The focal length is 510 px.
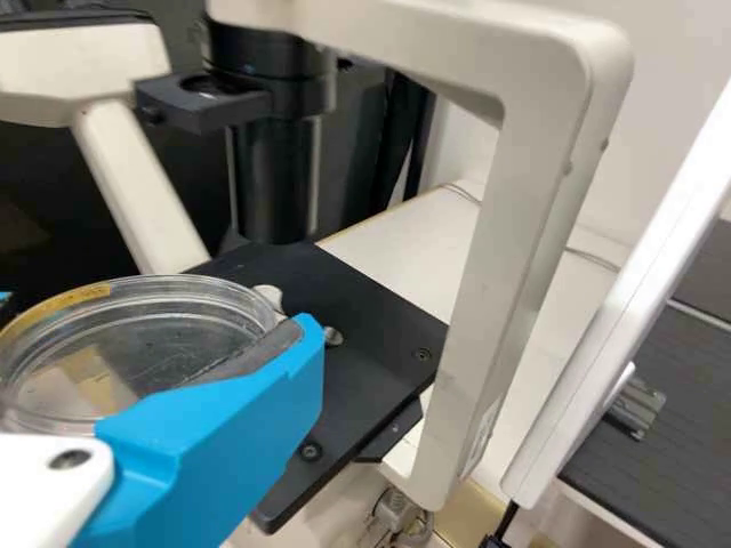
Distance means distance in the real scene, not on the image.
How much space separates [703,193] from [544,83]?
96mm

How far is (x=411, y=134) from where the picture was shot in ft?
3.393

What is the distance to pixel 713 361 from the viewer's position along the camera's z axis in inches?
16.85

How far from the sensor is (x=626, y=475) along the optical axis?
1.039 ft

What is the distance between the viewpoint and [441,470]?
0.822ft

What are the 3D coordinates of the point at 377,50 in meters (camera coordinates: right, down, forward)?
(0.004, -0.082, 0.189)

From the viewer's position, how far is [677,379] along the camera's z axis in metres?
0.401

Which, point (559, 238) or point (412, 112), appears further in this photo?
point (412, 112)

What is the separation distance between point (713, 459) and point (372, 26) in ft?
1.129

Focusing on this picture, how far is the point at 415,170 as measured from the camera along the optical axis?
1.070 m

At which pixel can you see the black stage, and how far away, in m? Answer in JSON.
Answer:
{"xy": [344, 376], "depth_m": 0.300}

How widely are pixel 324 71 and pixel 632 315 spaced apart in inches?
7.21

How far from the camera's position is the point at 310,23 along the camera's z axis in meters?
0.208

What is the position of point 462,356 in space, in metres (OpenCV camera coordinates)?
(0.040, 0.035, 0.214)

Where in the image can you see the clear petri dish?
(161,341)

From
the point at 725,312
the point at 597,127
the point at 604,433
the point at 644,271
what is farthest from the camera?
the point at 725,312

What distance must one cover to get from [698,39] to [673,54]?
0.034m

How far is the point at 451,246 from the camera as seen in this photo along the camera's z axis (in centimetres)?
85.1

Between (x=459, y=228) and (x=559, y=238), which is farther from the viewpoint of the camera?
(x=459, y=228)
